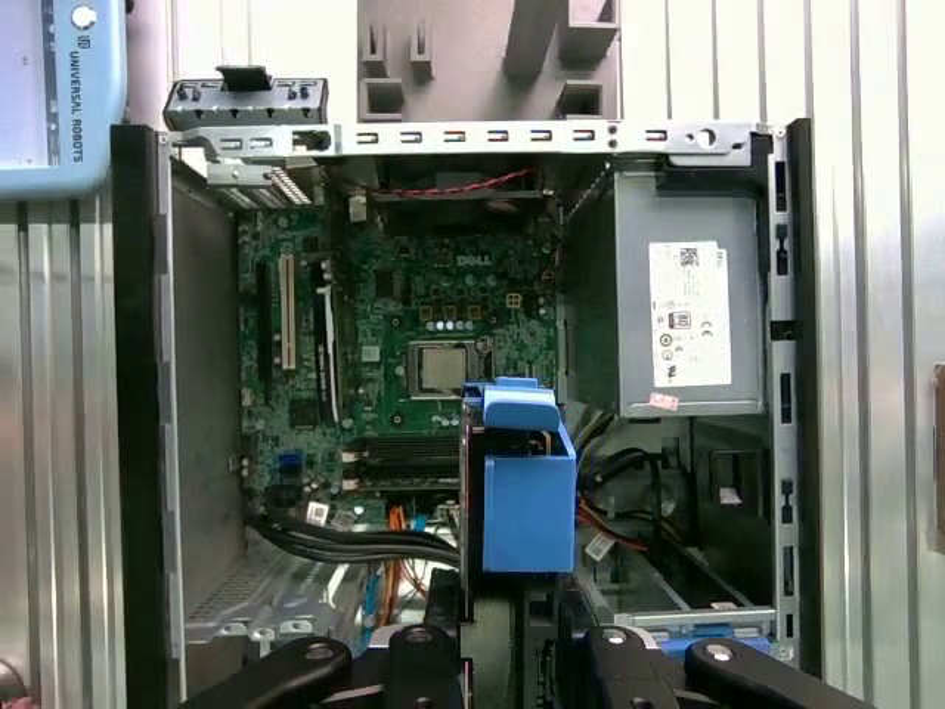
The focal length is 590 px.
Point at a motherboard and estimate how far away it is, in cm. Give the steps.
Location: (369, 324)
Edge pixels: (241, 361), (557, 361)
Span in pixels = 557 − 241 = 316 px
Real span ≈ 24.2 cm
Distance from the camera = focal length × real span ÷ span in pixels = 590 × 24.2 ÷ 316 = 45.2 cm
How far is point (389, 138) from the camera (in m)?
0.293
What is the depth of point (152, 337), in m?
0.290
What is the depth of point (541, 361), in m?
0.453
